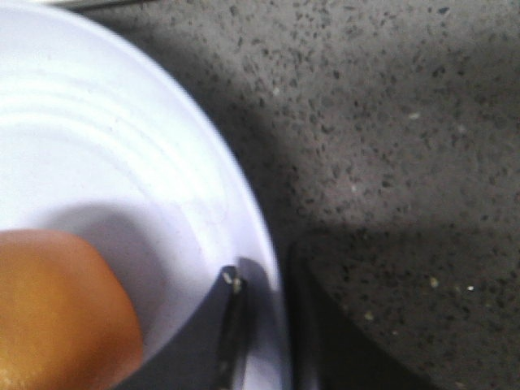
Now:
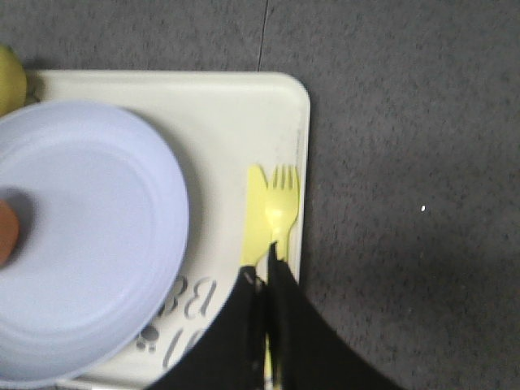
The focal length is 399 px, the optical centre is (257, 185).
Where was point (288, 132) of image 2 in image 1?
out of view
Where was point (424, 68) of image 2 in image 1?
out of view
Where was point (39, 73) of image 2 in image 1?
out of view
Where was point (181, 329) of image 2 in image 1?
out of view
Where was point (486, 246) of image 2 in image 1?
out of view
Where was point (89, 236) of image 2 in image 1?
out of view
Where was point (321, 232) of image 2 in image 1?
out of view
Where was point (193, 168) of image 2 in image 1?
out of view
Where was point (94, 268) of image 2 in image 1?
out of view
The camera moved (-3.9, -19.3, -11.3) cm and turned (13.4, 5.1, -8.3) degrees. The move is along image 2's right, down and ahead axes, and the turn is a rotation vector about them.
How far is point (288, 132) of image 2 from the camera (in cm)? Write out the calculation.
In image 1: out of view, so can't triangulate
Estimated depth ≈ 32.5 cm
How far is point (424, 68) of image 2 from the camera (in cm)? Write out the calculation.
In image 1: out of view, so can't triangulate
Estimated depth ≈ 33.1 cm
